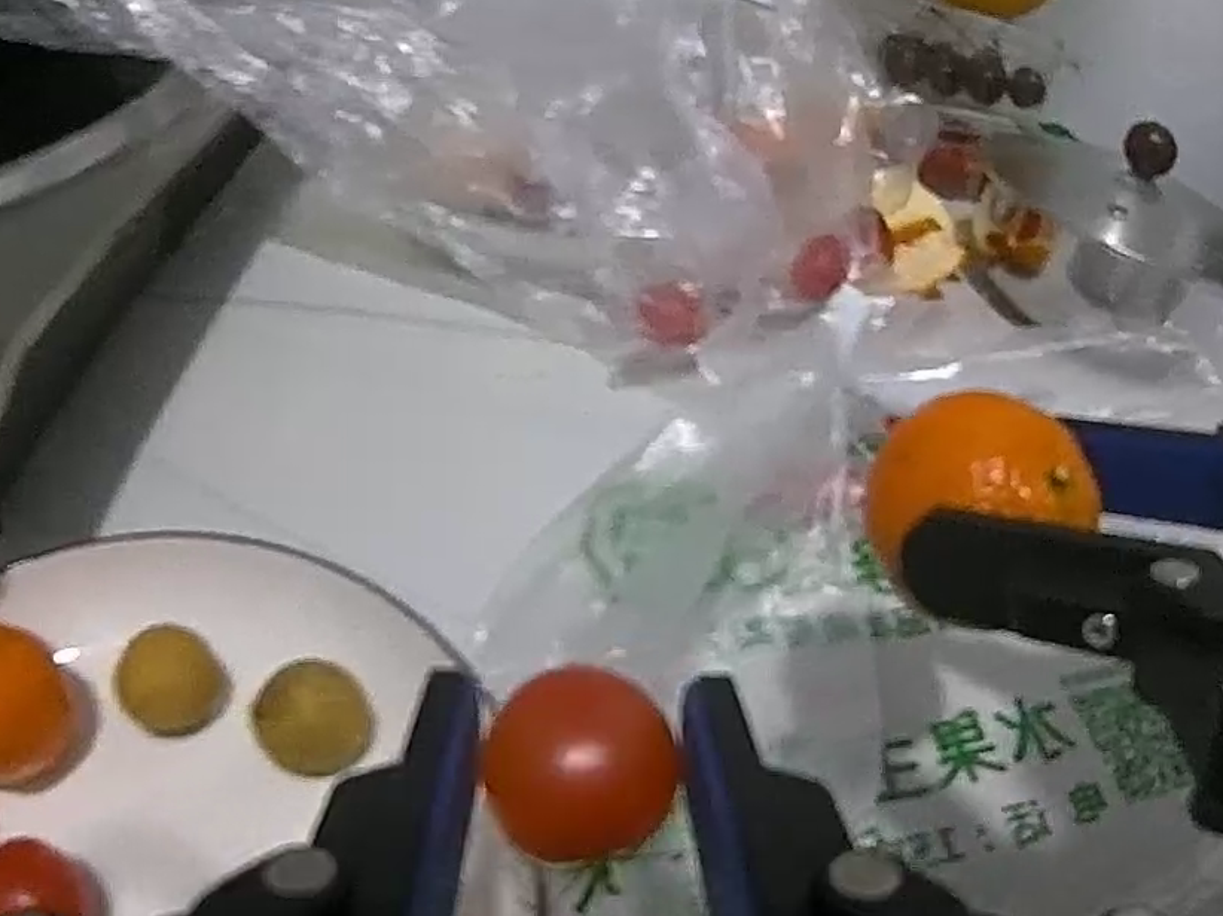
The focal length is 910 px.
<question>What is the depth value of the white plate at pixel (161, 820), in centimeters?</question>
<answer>roughly 18.4 cm</answer>
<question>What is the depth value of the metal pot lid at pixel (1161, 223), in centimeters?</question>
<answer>roughly 35.2 cm</answer>
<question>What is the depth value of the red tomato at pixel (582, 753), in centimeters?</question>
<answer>roughly 11.3 cm</answer>
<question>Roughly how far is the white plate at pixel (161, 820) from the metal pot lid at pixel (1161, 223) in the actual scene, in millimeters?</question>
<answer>roughly 453 mm</answer>
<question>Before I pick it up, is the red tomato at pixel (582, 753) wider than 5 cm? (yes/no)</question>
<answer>no</answer>
